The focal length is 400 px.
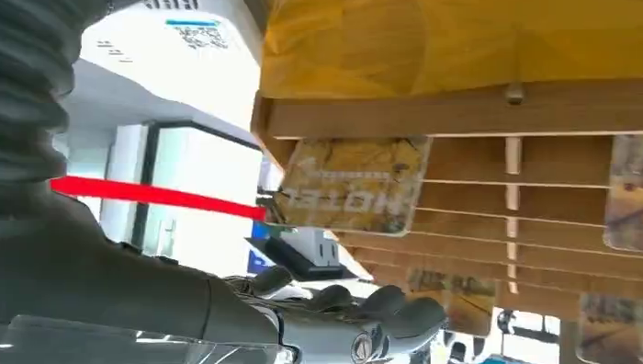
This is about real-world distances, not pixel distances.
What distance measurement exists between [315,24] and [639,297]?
201 mm

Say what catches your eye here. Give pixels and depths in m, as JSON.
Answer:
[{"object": "rack", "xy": [498, 108], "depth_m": 0.124}]

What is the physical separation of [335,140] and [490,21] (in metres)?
0.066

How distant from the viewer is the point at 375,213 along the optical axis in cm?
12.7

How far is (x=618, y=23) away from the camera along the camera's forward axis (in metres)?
0.109

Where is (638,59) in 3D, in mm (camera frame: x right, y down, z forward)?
(88, -34, 107)

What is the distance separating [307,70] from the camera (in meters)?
0.162

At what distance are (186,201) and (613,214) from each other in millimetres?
1193

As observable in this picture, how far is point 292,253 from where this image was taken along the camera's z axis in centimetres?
153.2

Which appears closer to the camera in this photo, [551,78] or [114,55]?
[551,78]

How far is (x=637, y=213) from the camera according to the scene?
0.397 feet

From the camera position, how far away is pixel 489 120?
0.408 feet

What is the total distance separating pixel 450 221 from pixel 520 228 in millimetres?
31

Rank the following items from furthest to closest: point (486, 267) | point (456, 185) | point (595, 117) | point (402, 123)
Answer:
point (486, 267) → point (456, 185) → point (402, 123) → point (595, 117)

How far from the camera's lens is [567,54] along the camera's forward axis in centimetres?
11.5

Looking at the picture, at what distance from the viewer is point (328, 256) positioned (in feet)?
5.167

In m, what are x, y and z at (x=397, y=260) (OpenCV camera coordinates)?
(0.048, 0.049, 0.246)

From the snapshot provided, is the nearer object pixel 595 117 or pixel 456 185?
pixel 595 117
